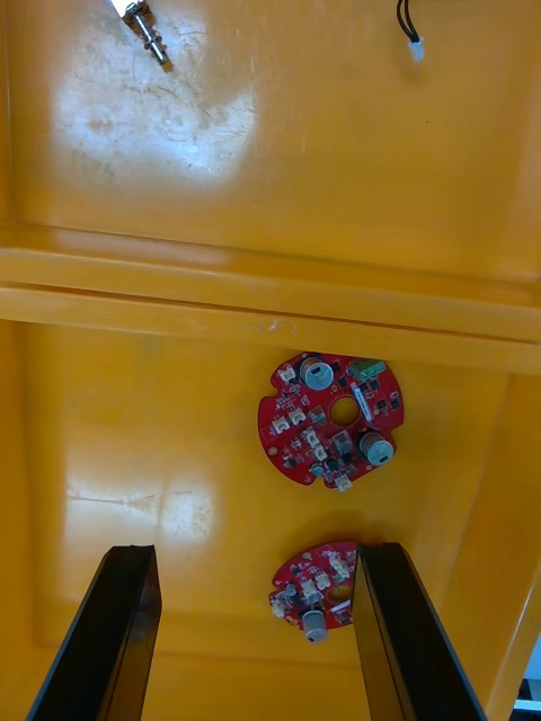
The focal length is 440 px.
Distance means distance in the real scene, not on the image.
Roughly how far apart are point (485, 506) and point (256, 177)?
252mm

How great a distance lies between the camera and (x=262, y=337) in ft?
0.652

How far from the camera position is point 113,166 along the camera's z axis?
0.237m

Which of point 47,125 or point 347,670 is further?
point 347,670

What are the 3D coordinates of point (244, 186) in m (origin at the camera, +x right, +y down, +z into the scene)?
(-0.009, -0.089, 0.240)

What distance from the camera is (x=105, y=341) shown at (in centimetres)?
26.4

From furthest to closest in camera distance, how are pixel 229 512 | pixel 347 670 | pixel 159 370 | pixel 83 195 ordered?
pixel 347 670, pixel 229 512, pixel 159 370, pixel 83 195

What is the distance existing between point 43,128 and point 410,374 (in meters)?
0.249

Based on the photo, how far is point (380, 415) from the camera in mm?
275

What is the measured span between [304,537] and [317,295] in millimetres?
191

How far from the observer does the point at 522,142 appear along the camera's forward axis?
235 mm

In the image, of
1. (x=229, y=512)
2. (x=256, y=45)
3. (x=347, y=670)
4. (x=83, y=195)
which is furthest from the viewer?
(x=347, y=670)

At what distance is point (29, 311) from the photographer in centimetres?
19.4

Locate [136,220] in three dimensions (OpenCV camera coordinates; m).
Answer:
(-0.068, -0.072, 0.245)

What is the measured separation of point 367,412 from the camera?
0.273 metres

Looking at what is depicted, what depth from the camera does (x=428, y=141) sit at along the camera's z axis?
0.769 feet

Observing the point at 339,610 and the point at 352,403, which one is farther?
the point at 339,610

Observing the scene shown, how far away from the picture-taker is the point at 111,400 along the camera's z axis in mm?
275

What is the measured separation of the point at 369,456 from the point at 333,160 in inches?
6.65

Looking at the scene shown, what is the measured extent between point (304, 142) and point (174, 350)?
0.138 metres

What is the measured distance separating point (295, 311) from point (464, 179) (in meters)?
0.131

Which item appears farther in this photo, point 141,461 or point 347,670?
point 347,670

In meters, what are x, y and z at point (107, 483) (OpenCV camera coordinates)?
(-0.101, 0.089, 0.292)
